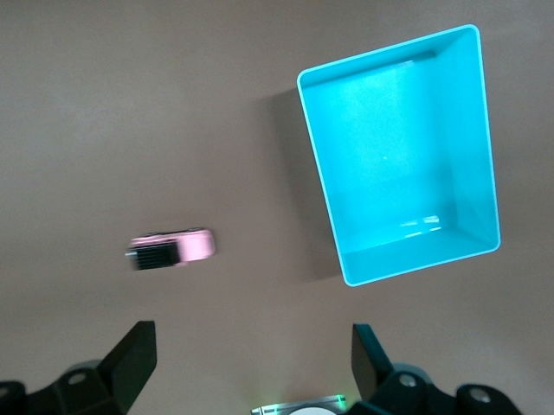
### Tell me how far into the scene the surface at (222, 203) sits, measured from the camera. (in centimeters)
58.0

### I'd like the distance from the camera to the surface at (479, 26). (in centimeters)
51.7

### Please report the distance between the lens and the surface at (385, 220). (in centimeters)
58.9

### how far away is the surface at (60, 82) from the camera in this shot
(in centimeters)
52.8

